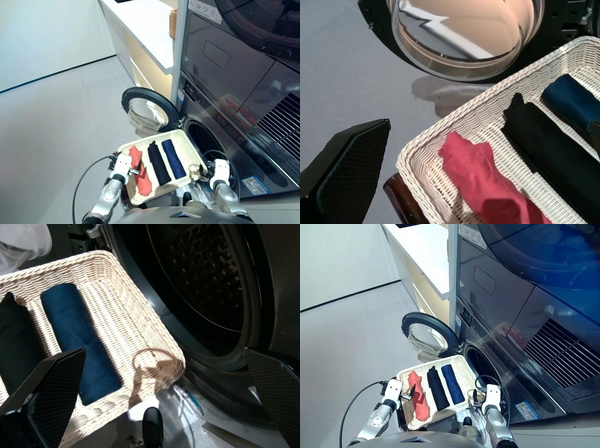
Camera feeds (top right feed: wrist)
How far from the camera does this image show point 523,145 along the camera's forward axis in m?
0.375

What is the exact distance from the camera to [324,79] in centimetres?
107.1

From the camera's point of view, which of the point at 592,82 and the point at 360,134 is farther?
the point at 592,82

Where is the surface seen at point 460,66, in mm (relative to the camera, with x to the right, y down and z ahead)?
(22, -90, 462)

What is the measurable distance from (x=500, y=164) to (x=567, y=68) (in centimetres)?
25.3

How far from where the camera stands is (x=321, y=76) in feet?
3.562

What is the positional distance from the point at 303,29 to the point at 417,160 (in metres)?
1.281

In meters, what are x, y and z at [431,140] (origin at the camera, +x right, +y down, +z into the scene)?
(-0.030, 0.047, 0.388)

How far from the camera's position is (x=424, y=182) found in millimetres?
374

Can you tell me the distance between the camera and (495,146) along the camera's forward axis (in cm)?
41.3

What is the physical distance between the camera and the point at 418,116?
0.873 metres

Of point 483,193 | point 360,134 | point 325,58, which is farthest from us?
point 325,58

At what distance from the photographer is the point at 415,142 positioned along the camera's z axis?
14.80 inches

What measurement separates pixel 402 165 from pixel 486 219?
0.463 feet

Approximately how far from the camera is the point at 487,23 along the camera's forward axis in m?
0.408

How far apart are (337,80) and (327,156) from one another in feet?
3.564

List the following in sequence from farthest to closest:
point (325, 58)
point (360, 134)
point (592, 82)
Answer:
point (325, 58) > point (592, 82) > point (360, 134)

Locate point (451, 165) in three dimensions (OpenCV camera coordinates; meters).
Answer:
(0.003, 0.084, 0.371)

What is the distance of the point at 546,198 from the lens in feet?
1.168

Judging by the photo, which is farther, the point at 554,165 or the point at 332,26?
the point at 332,26

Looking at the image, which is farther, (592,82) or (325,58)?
(325,58)

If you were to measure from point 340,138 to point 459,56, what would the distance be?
38.7cm

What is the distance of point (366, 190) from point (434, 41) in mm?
392
